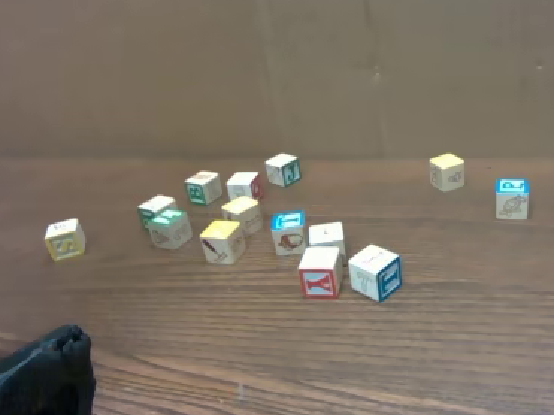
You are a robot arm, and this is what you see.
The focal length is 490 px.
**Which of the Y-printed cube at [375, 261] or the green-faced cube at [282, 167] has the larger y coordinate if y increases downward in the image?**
the Y-printed cube

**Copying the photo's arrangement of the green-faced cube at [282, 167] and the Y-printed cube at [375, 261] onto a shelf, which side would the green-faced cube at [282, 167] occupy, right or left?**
left

